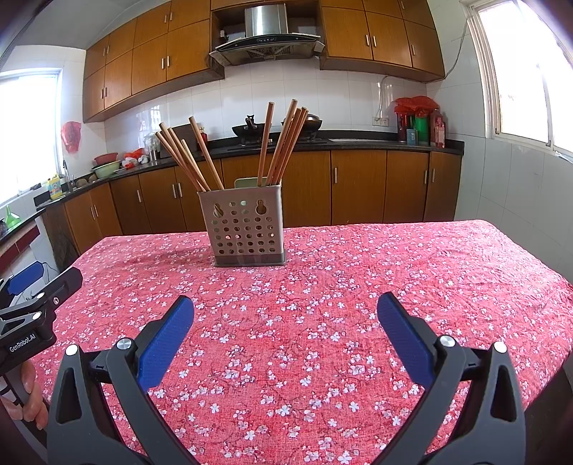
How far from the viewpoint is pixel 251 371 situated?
19.5 centimetres

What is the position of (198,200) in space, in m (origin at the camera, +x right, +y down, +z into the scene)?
(-0.651, -0.236, 1.541)

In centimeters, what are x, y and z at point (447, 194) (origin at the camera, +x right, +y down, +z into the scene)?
(134.0, -31.5, 146.0)

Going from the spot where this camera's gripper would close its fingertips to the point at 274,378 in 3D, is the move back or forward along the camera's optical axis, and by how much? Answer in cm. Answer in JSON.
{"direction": "forward", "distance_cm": 5.8}

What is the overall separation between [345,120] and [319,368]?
2.029 meters

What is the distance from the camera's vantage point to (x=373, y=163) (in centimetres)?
140.3

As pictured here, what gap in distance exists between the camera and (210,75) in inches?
57.05

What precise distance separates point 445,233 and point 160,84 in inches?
83.38

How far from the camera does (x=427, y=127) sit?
1515mm

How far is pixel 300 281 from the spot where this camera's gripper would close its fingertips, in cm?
20.9

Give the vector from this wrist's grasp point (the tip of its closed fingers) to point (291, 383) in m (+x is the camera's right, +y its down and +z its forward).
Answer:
(0.004, 0.112, 0.052)

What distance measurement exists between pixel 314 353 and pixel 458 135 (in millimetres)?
2019

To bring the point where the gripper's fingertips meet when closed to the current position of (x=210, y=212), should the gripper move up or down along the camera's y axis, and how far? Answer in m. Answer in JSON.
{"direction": "up", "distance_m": 0.068}

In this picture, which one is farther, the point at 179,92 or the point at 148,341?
the point at 179,92

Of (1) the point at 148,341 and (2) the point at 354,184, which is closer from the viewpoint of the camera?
(1) the point at 148,341

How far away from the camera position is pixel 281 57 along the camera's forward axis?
1.486 meters

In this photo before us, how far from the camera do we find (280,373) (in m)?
0.192

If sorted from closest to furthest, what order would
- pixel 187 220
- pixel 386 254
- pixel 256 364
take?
pixel 256 364, pixel 386 254, pixel 187 220

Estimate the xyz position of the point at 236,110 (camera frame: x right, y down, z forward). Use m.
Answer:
(-0.454, -1.110, 1.760)

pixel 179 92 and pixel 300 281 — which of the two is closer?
pixel 300 281

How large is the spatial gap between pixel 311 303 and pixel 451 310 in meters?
0.203

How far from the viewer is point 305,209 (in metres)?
1.562

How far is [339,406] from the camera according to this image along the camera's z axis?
0.152 metres

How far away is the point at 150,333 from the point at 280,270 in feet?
0.972

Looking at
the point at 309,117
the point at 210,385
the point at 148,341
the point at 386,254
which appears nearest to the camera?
the point at 148,341

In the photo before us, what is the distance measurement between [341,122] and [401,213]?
0.971 meters

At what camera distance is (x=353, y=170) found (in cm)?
143.1
